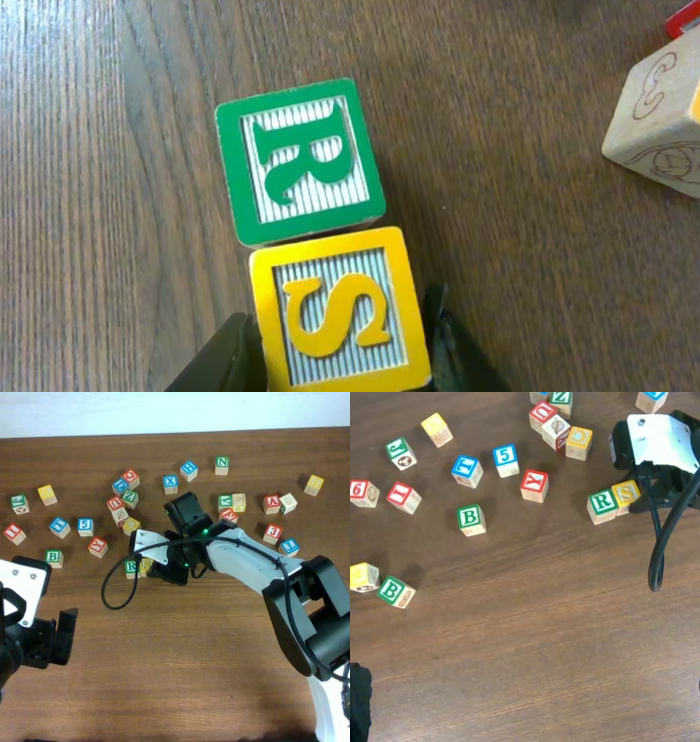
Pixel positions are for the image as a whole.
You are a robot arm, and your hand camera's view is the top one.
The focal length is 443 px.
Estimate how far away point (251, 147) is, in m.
0.090
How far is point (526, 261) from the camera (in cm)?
11.7
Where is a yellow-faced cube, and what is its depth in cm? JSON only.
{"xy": [695, 108], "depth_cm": 9.3}
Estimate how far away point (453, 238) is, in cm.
11.8
